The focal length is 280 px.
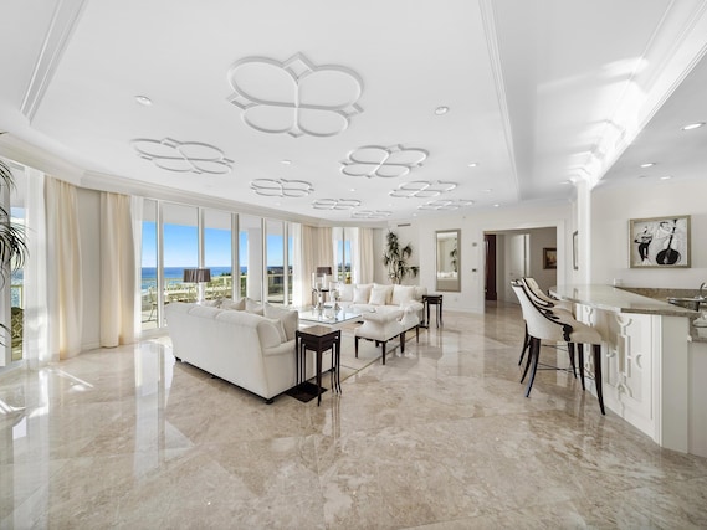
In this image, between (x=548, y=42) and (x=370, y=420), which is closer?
(x=548, y=42)

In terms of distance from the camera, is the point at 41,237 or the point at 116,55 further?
the point at 41,237

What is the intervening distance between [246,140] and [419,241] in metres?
6.85

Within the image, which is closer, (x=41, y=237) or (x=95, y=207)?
(x=41, y=237)

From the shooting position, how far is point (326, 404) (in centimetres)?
274

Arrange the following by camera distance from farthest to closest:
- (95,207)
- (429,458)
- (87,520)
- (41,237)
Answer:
(95,207) > (41,237) > (429,458) > (87,520)

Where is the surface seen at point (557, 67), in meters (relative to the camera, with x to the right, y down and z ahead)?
(1.33, -1.30, 1.94)

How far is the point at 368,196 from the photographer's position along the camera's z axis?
5746 millimetres

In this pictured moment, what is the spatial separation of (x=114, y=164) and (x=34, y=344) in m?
2.61

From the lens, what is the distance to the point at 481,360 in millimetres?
4057

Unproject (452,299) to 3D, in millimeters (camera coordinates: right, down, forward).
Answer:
(2799, 997, 8235)

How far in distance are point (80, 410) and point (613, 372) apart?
16.5 feet

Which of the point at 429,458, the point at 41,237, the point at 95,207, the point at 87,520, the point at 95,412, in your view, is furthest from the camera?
the point at 95,207

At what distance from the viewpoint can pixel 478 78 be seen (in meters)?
2.06

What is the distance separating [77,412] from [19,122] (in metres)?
2.85

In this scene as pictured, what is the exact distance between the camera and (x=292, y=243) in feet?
26.8

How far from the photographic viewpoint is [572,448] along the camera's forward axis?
217cm

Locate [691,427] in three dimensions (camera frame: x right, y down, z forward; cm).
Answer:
(239, 116, 215)

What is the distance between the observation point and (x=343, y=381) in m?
3.28

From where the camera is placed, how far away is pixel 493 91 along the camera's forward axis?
2.21m

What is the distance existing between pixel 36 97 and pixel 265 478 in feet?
11.0

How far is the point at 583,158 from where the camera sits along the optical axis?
374 centimetres

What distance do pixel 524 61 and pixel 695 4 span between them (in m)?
0.69
